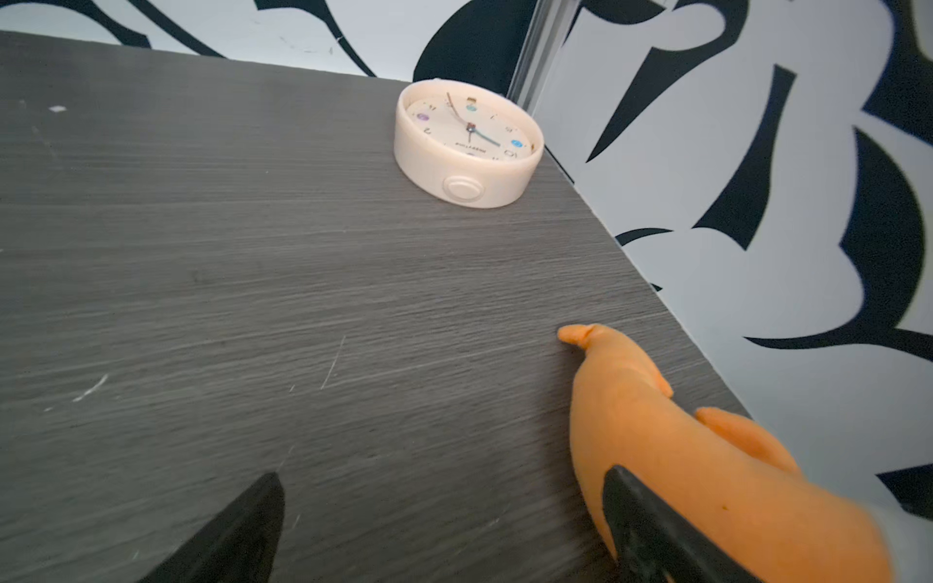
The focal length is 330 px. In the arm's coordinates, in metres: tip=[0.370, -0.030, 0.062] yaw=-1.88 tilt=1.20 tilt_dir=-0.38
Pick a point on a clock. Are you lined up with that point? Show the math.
Clock: pixel (468, 132)
Where the gripper would land if it went straight down: (435, 512)
Offset right in the picture ≈ 0.011 m
Offset up in the picture ≈ 0.243 m
Picture right, in the arm's axes = (cos(yaw), sin(yaw)) = (cos(-1.88), sin(-1.88)) = (-0.304, -0.953)
Picture up, in the arm's axes = (-sin(yaw), cos(yaw)) = (0.953, -0.304)
Move = offset right × picture right + offset up × picture up = 0.011 × (-0.304, -0.953) + 0.243 × (0.953, -0.304) = (0.228, -0.084) m
New position = tip + move = (0.370, -0.030) + (0.228, -0.084) = (0.598, -0.114) m
Length of the move = √(0.228² + (-0.084)²) = 0.243 m
Lined up (within 0.02 m)? 0.243 ≥ 0.02, so no
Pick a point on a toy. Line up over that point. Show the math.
Toy: pixel (656, 438)
Where the gripper would land if it went straight down: (435, 512)
Offset right in the picture ≈ 0.069 m
Offset up in the picture ≈ 0.015 m
Picture right, in the arm's axes = (cos(yaw), sin(yaw)) = (cos(-1.88), sin(-1.88)) = (-0.304, -0.953)
Picture up, in the arm's axes = (-sin(yaw), cos(yaw)) = (0.953, -0.304)
Move = offset right × picture right + offset up × picture up = 0.069 × (-0.304, -0.953) + 0.015 × (0.953, -0.304) = (-0.007, -0.070) m
New position = tip + move = (0.370, -0.030) + (-0.007, -0.070) = (0.363, -0.100) m
Length of the move = √((-0.007)² + (-0.070)²) = 0.070 m
Lined up before the move (within 0.02 m)? 0.070 ≥ 0.02, so no
